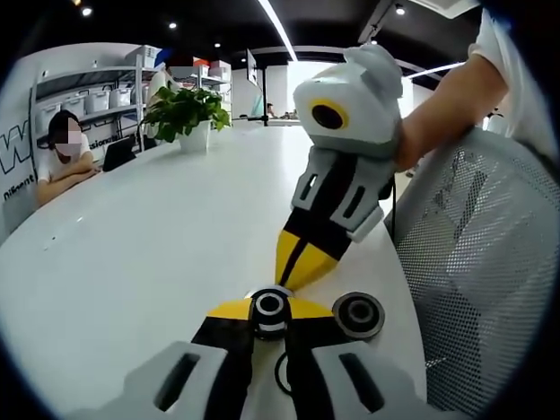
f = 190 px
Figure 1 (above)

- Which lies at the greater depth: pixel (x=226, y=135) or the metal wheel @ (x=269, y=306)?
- Pixel (x=226, y=135) is deeper.
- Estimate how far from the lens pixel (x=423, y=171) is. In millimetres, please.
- 206 mm from the camera.
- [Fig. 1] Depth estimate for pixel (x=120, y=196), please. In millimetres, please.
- 339 mm.
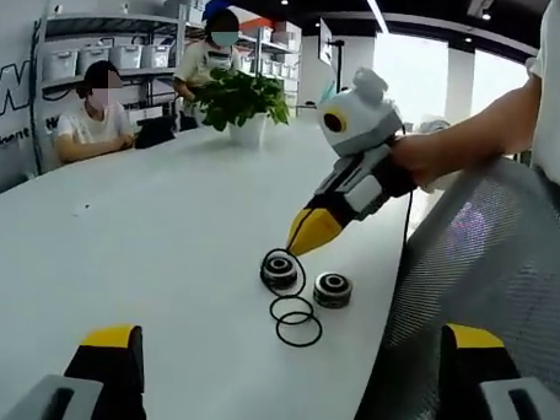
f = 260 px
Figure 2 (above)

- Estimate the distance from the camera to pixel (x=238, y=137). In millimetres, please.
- Roughly 960 mm from the viewpoint.
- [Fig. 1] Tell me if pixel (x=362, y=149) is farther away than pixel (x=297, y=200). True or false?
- false
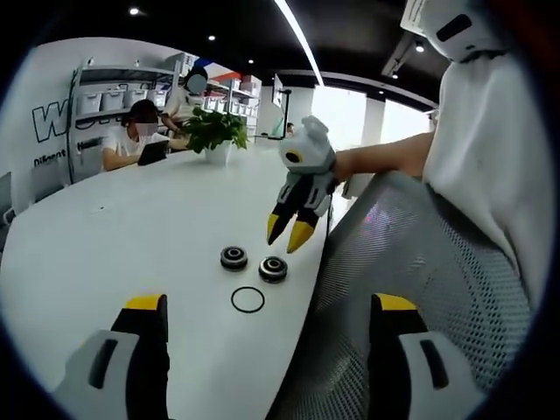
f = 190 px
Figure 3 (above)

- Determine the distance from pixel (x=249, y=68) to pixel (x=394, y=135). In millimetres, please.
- 4719 mm or so.
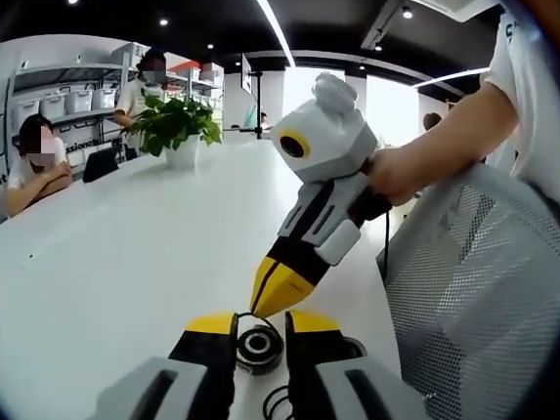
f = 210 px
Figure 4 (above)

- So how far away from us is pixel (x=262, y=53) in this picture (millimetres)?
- I'd say 4125 mm.
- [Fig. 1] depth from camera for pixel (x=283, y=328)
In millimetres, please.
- It's 110 mm away.
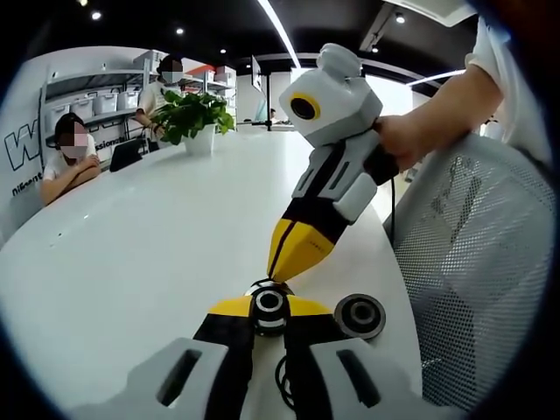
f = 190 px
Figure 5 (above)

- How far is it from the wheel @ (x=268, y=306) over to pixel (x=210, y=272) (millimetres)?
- Straight line: 78 mm.
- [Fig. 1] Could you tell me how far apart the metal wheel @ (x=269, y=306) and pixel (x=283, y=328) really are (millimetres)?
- Around 20 mm.
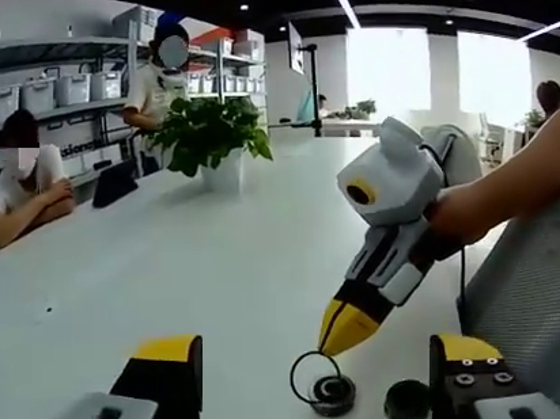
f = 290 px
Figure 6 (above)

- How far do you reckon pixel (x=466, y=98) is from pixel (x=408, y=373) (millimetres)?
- 5895 mm or so.
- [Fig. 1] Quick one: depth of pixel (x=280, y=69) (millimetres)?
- Pixel (x=280, y=69) sits about 4491 mm away.
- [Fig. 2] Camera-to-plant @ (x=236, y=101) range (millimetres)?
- 861 mm, roughly.
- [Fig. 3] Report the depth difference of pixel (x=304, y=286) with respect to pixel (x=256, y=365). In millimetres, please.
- The gap is 114 mm.
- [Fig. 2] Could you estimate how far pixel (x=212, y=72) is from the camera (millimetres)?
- Close to 866 mm.
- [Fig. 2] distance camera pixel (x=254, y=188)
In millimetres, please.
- Roughly 563 mm.
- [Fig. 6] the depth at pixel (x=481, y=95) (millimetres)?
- About 4257 mm.
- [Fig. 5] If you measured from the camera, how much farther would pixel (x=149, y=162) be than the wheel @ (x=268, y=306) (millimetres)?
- by 556 mm
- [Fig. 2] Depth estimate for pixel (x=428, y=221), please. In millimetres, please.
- 347 mm or so.
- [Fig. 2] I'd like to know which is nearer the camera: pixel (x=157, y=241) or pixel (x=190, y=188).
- Pixel (x=157, y=241), it seems.
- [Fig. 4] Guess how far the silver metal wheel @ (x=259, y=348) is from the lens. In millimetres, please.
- Looks like 131 mm.
